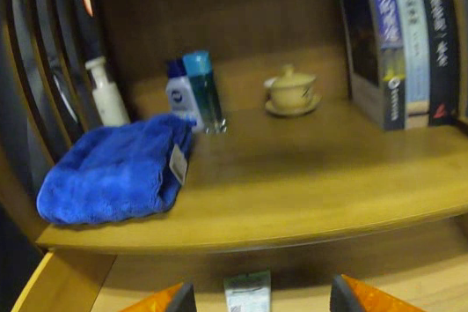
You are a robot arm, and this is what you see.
Question: how wide the lidded cup at (291, 91) is?
Answer: 71 millimetres

Question: From where this photo was taken, how far away is the wooden countertop at (324, 185)?
Answer: 279 millimetres

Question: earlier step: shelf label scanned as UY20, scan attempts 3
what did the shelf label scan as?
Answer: UY20

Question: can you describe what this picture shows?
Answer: a wooden shelf holds a folded blue towel, some bottles, a lidded cup on a saucer and a few books, with the tips of a gripper at the bottom edge.

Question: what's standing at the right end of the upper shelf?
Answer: it's a row of upright books.

Question: Could you work out the distance between the folded blue towel at (116, 174) and the lidded cup at (291, 91)?
Answer: 290 millimetres

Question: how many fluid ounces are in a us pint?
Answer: there are 16 us fluid ounces in a us pint.

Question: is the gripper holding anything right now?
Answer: no, its fingers are open and don't seem to be gripping anything.

